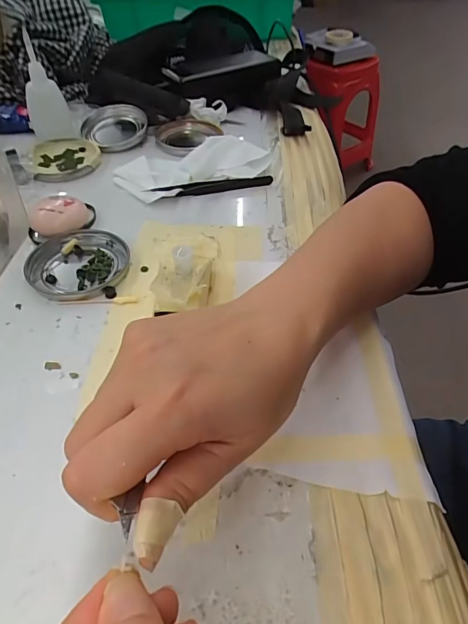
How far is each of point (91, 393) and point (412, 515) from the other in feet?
0.630

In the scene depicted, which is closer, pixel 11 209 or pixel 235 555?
pixel 235 555

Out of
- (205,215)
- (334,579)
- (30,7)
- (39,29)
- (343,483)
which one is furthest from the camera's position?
(30,7)

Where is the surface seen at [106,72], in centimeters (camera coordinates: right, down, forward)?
(-14.8, -27.7, 48.6)

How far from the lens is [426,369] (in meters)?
1.219

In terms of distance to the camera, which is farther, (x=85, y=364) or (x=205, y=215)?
(x=205, y=215)

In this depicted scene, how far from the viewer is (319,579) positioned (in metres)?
0.194

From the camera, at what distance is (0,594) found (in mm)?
189

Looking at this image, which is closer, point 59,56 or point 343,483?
point 343,483

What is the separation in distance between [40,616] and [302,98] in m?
0.601

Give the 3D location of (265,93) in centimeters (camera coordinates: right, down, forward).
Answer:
(4.1, -28.2, 54.4)

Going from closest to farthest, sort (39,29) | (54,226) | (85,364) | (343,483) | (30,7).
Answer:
(343,483) → (85,364) → (54,226) → (39,29) → (30,7)

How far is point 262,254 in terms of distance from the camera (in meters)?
0.358

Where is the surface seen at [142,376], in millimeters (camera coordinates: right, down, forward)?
(-35, 24, 159)

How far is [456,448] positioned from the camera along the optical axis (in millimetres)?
412

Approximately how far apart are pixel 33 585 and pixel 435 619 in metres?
0.178

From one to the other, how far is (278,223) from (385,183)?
10.1 cm

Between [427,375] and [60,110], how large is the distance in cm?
114.5

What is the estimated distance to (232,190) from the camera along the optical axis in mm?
429

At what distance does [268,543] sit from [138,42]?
701 mm

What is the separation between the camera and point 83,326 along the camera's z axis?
11.77 inches

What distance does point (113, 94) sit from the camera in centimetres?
50.9

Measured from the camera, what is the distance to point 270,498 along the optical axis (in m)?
0.219
